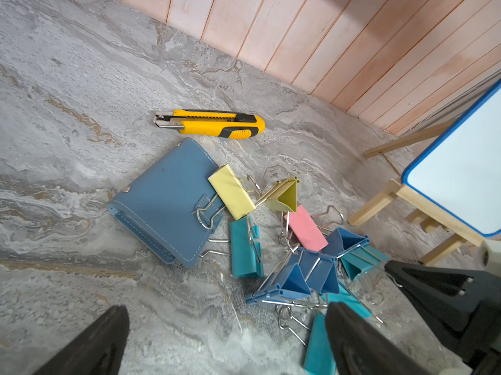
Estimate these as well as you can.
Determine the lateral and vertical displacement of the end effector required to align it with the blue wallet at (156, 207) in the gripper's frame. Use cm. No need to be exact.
6 cm left, 0 cm up
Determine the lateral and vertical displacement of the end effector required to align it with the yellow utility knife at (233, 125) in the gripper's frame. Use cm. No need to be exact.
1 cm right, 4 cm up
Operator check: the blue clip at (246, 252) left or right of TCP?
right
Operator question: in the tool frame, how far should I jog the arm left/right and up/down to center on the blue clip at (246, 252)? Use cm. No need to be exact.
2 cm right, 5 cm down
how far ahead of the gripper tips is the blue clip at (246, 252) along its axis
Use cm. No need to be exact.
9 cm
